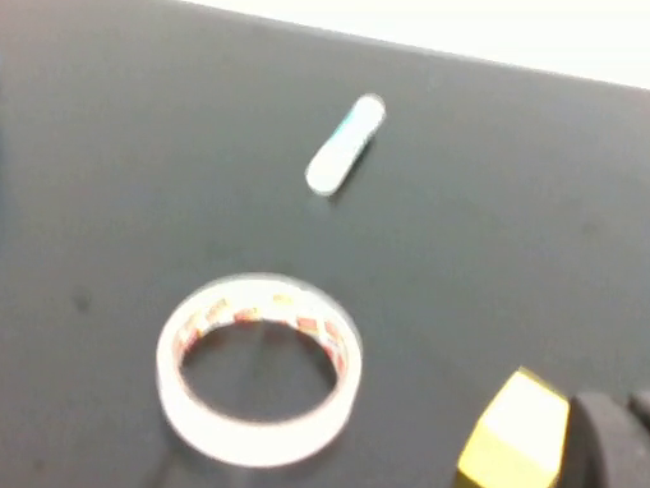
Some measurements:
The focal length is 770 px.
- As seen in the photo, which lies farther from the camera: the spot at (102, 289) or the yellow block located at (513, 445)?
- The spot at (102, 289).
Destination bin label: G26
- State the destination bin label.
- The destination bin label is G26.
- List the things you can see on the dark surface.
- Roll of tape, white rounded stick-like object, yellow block
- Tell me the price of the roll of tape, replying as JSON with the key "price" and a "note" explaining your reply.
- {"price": null, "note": "The price can't be told from the photo."}
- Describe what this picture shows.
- A roll of tape, a small white tube-like object and a yellow block are on a dark surface, with part of a dark gripper at the lower right edge.
